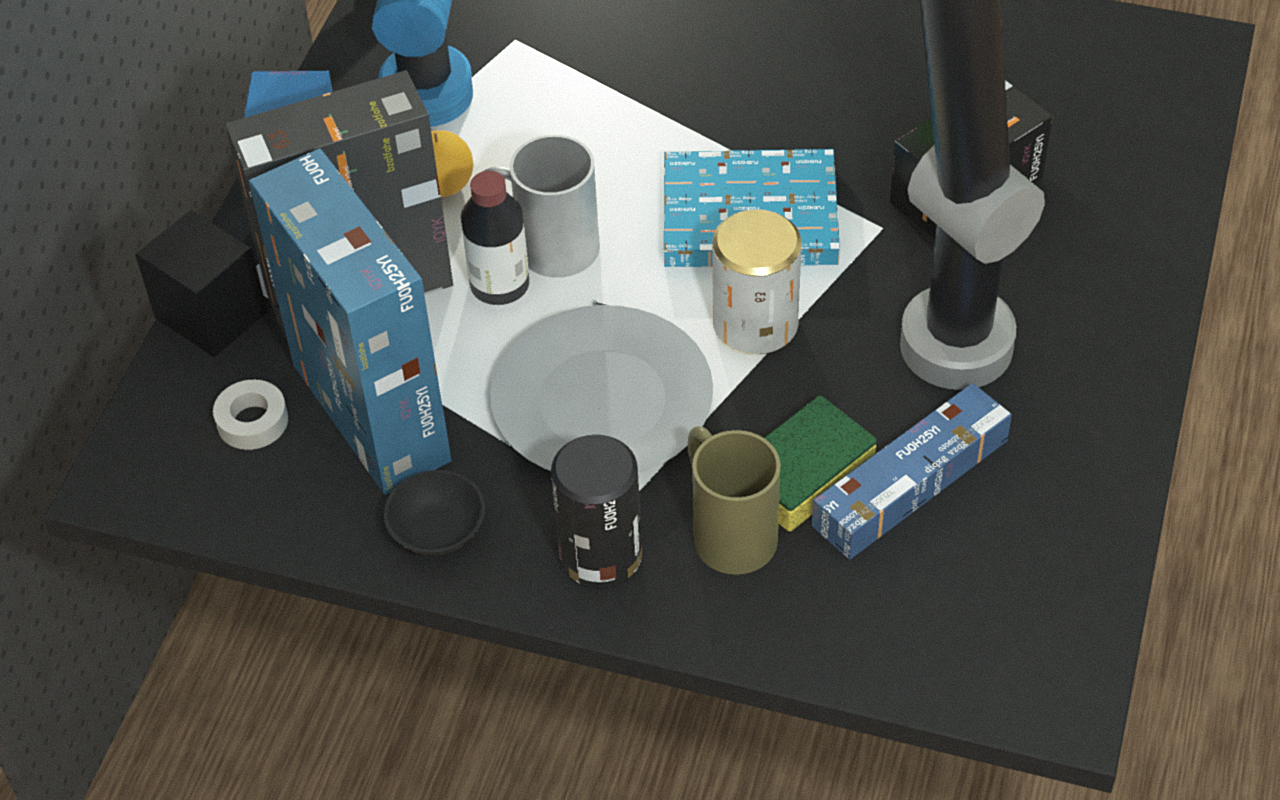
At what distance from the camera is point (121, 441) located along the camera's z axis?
1.839 m

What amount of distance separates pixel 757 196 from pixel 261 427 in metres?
0.489

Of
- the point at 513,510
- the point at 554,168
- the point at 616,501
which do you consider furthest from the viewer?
the point at 554,168

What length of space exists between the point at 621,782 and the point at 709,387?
679mm

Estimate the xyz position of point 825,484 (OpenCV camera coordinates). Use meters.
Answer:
(0.149, 0.068, 1.753)

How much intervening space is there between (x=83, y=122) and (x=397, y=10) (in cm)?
32.9

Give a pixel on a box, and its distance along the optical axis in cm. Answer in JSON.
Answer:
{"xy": [748, 186], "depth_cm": 196.8}

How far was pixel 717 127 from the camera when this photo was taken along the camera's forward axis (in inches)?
80.73

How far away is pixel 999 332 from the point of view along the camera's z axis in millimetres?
1839

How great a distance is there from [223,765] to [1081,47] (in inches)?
46.59

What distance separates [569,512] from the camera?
1.658 meters

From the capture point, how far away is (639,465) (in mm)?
1787

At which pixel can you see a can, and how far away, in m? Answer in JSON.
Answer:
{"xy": [597, 510], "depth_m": 1.645}

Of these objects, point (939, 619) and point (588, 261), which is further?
point (588, 261)

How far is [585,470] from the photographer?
5.424 feet

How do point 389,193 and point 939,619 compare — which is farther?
point 389,193

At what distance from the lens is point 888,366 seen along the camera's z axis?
186.5 cm

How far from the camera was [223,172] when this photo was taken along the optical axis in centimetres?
237.7

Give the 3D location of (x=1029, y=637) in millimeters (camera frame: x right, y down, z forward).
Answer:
(302, 184, 1692)
